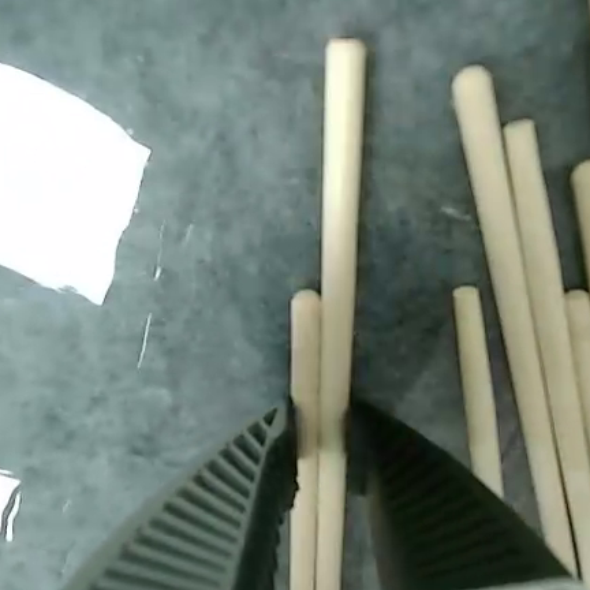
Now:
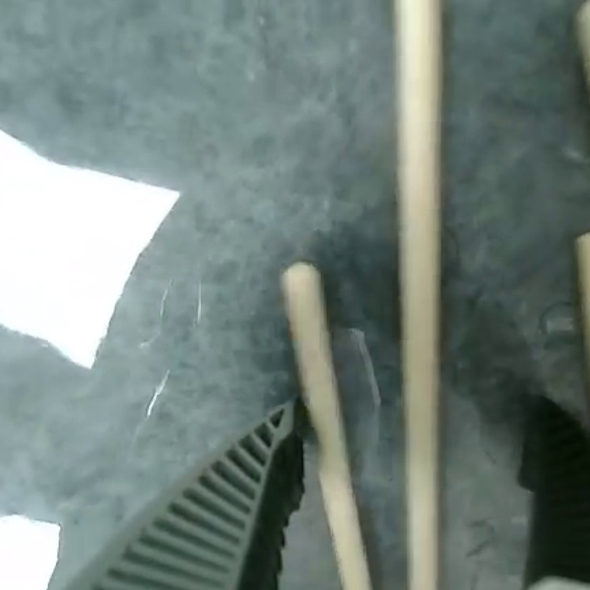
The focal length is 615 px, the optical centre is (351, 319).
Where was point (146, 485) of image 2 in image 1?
[46, 480]
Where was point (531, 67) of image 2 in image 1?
[412, 129]
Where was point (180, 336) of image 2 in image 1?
[76, 348]
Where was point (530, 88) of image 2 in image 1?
[410, 148]
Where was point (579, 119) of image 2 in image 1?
[457, 181]
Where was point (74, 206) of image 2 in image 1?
out of view
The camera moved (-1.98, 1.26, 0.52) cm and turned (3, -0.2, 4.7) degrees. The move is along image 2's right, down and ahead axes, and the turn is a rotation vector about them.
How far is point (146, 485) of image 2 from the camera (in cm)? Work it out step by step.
In image 1: (46, 480)
Lens distortion: small
Without the rotation = (46, 480) rotated by (-3, 0.2, -4.7) degrees = (59, 539)
Disparity in x = 59 − 146 = -87 px
Pixels from centre = 59 − 351 = -292 px
Depth = (focal length × move right − pixels from centre × move ahead) ÷ disparity = (615 × (-1.98) − (-292) × 0.52) ÷ (-87) = (-1217.7 − (-151.84)) ÷ (-87) = -1065.86 ÷ (-87) = 12.3 cm
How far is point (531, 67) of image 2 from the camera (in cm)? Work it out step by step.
In image 1: (412, 129)
Lens distortion: small
Without the rotation = (412, 129) rotated by (-3, 0.2, -4.7) degrees = (399, 159)
Disparity in x = 399 − 531 = -132 px
Pixels from centre = 399 − 351 = 48 px
Depth = (focal length × move right − pixels from centre × move ahead) ÷ disparity = (615 × (-1.98) − 48 × 0.52) ÷ (-132) = (-1217.7 − 24.96) ÷ (-132) = -1242.66 ÷ (-132) = 9.4 cm
